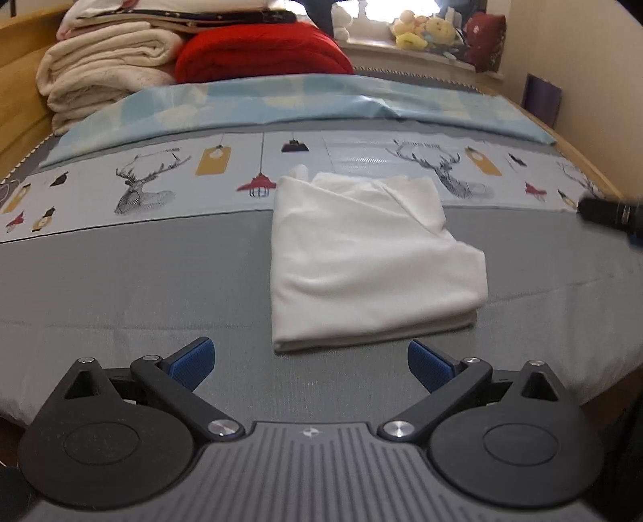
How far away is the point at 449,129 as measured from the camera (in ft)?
2.408

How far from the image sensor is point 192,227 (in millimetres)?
418

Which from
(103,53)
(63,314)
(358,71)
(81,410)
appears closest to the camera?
(81,410)

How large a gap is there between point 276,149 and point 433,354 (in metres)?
0.570

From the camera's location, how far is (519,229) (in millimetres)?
441

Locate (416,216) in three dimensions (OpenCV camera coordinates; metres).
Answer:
(0.135, -0.068, 0.368)

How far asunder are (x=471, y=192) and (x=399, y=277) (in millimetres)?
335

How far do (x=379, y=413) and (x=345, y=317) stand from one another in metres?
0.100

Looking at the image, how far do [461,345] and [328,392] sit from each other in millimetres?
158

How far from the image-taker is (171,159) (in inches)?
22.33

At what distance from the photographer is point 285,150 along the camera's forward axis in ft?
1.930

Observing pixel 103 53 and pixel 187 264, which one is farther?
pixel 103 53

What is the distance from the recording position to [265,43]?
27.17 inches

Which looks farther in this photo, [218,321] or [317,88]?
[317,88]

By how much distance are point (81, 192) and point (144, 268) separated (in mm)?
352

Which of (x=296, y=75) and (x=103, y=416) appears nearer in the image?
(x=103, y=416)

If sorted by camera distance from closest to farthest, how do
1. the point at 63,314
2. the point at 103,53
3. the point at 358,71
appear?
the point at 63,314, the point at 103,53, the point at 358,71

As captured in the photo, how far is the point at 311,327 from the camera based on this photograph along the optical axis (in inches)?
10.96

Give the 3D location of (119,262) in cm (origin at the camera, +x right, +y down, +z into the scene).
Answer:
(-28.0, -1.0, 36.8)

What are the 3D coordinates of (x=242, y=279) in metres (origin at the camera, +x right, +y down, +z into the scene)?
(-0.084, 0.013, 0.354)

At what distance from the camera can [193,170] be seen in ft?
1.747

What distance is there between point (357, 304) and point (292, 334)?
0.071 meters

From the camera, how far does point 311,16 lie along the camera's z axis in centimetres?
80.6
